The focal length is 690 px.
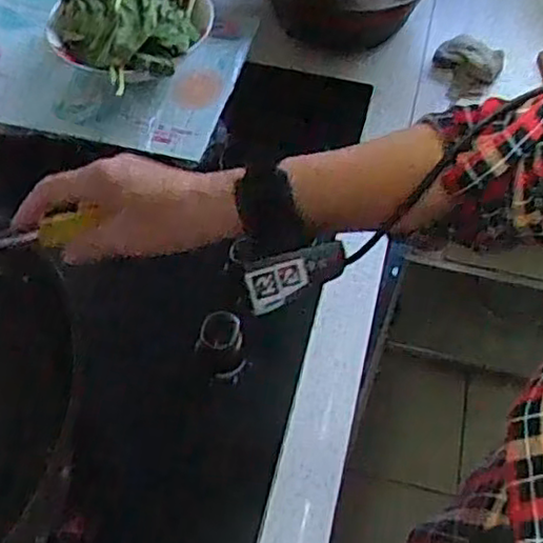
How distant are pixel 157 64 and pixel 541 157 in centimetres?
44.9

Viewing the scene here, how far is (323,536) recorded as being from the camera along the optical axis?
24.42 inches

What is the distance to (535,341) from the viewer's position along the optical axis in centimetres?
142.1

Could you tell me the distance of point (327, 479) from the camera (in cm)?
63.8

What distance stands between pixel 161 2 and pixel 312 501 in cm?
53.9

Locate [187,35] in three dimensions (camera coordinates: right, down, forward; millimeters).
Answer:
(-90, -254, 724)

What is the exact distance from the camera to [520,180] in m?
0.402

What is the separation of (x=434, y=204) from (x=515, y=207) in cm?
4.9

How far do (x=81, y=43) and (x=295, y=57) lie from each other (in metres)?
0.307

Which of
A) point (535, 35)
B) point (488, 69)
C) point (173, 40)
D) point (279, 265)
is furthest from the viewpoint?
point (535, 35)

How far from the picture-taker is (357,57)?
93.5cm

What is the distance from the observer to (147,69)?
2.340ft

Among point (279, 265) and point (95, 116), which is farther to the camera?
point (95, 116)

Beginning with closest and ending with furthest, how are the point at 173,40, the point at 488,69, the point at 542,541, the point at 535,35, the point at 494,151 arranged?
the point at 542,541
the point at 494,151
the point at 173,40
the point at 488,69
the point at 535,35

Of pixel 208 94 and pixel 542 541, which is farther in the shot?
pixel 208 94

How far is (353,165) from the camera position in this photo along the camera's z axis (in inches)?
17.49

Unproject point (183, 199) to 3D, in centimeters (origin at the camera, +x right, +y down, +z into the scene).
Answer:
(-5.5, -4.6, 43.6)

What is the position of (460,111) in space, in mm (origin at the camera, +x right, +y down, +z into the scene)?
(120, -102, 424)

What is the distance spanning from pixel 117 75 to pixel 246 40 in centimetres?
19.4

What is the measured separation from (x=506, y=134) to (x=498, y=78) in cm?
58.4

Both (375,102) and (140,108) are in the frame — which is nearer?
(140,108)

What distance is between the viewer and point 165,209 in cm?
43.7

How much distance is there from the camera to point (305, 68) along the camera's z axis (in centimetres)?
92.5
